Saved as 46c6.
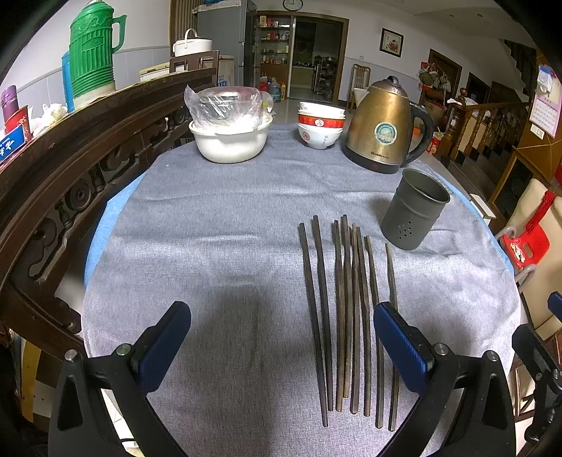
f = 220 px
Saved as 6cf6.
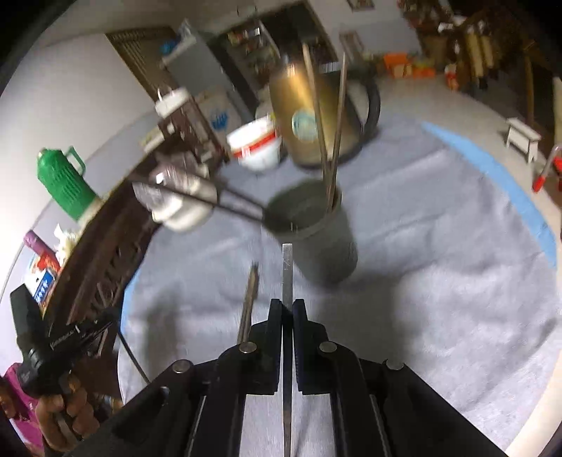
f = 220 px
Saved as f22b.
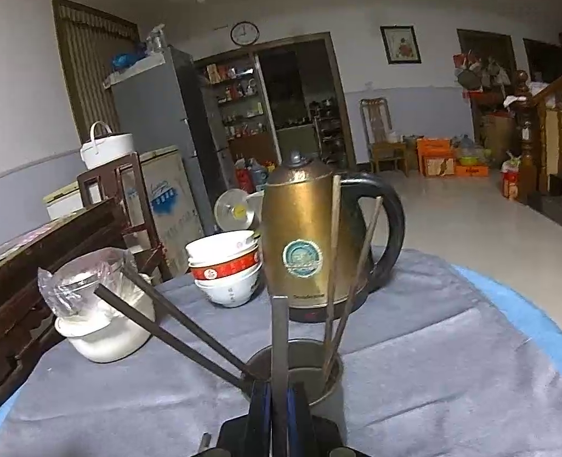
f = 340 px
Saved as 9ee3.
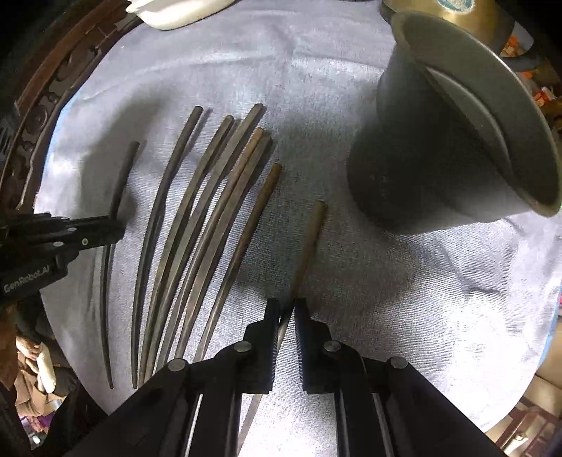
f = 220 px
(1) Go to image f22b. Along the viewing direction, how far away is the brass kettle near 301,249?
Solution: The camera depth at the brass kettle near 301,249 is 0.436 m.
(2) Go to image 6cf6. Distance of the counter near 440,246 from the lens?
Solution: The distance between the lens and the counter near 440,246 is 0.206 m.
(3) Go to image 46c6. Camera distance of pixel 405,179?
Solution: Pixel 405,179 has a depth from the camera of 0.242 m.
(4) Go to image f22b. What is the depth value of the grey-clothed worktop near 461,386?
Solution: The camera is separated from the grey-clothed worktop near 461,386 by 0.292 m.
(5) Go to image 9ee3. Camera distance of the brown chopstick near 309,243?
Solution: Along the camera's viewing axis, the brown chopstick near 309,243 is 0.127 m out.
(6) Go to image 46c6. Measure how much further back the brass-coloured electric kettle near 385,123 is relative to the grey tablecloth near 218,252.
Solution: Behind the grey tablecloth near 218,252, at a greater camera distance, sits the brass-coloured electric kettle near 385,123, by 0.111 m.
